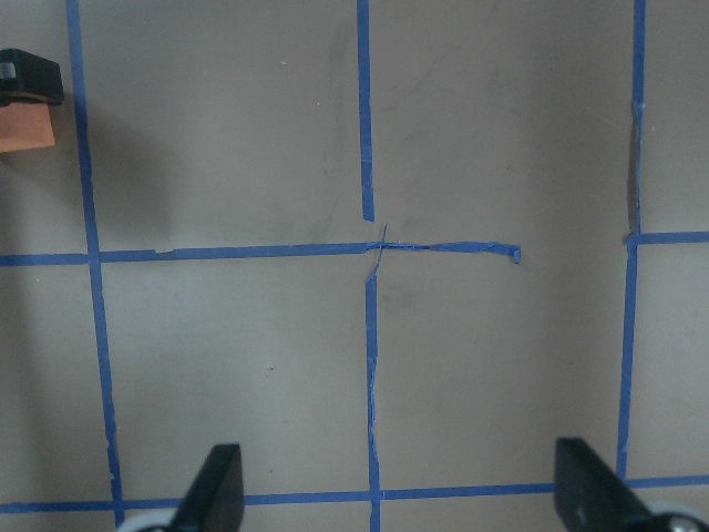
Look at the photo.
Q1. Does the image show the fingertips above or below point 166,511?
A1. above

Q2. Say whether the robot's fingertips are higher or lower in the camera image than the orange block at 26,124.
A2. lower

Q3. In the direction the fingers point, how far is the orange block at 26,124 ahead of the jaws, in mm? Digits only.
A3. 278

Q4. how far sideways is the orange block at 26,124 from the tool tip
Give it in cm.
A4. 28.9 to the left

